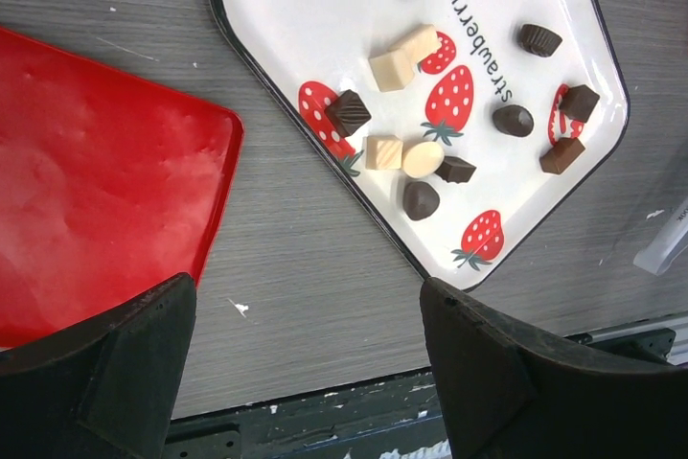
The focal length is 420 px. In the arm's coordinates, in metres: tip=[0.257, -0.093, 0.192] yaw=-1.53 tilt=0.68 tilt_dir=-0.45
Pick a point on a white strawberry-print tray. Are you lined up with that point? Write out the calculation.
White strawberry-print tray: pixel (306, 41)
Where the gripper would land, going straight down: (227, 194)
Error right in the image: about 0.061 m
Error up in the image: about 0.107 m
Image right, in the arm's axes = (cos(yaw), sin(yaw)) = (cos(-1.53), sin(-1.53)) = (0.041, -0.999)
Image up, in the arm's axes = (-sin(yaw), cos(yaw)) = (0.999, 0.041)
Move = error right * image right + error up * image up = 0.061 * (0.041, -0.999) + 0.107 * (0.999, 0.041) = (0.109, -0.057) m
Goal = tip + move = (0.257, -0.093) + (0.109, -0.057) = (0.366, -0.150) m
Distance to move = sqrt(0.109^2 + (-0.057)^2) = 0.123 m
Lined up (within 0.02 m)? 0.123 >= 0.02, so no
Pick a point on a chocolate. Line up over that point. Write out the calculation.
Chocolate: pixel (348, 114)
Where the gripper would land, going straight down: (227, 194)
Error right in the image: about 0.089 m
Error up in the image: about 0.056 m
Image right, in the arm's axes = (cos(yaw), sin(yaw)) = (cos(-1.53), sin(-1.53)) = (0.041, -0.999)
Image up, in the arm's axes = (-sin(yaw), cos(yaw)) = (0.999, 0.041)
Move = error right * image right + error up * image up = 0.089 * (0.041, -0.999) + 0.056 * (0.999, 0.041) = (0.060, -0.087) m
Goal = tip + move = (0.257, -0.093) + (0.060, -0.087) = (0.317, -0.180) m
Distance to move = sqrt(0.060^2 + (-0.087)^2) = 0.106 m
Already lined up (within 0.02 m)? 0.106 >= 0.02, so no
